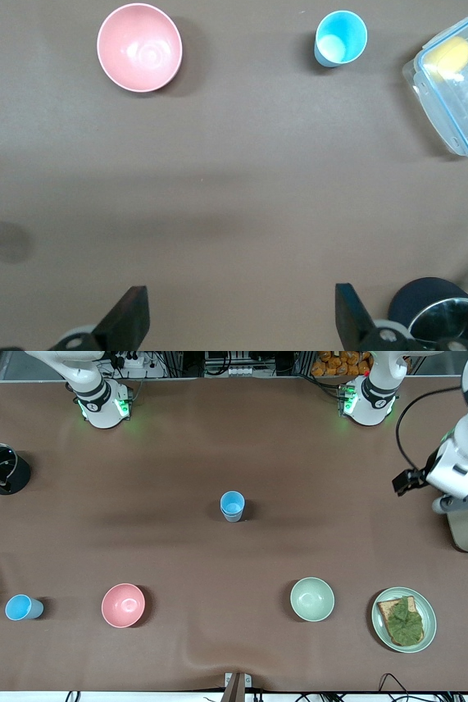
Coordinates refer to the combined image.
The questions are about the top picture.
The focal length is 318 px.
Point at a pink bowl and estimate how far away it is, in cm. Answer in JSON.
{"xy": [139, 47], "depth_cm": 52.6}
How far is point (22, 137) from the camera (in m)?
0.560
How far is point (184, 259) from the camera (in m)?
0.592
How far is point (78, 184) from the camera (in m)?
0.572
